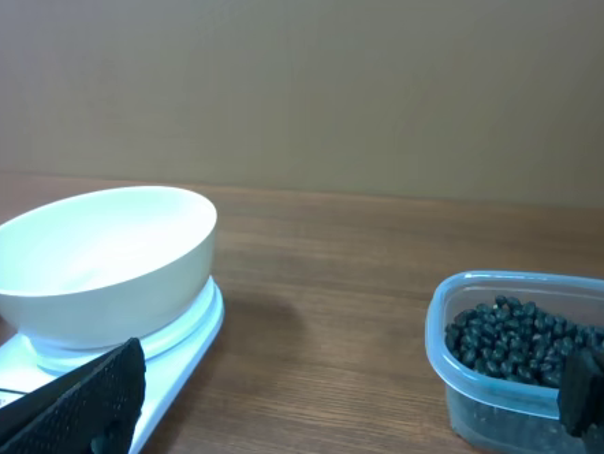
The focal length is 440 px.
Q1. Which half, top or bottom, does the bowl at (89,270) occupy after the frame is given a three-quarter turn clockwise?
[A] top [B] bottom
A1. B

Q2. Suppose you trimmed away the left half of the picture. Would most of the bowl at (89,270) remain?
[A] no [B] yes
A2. A

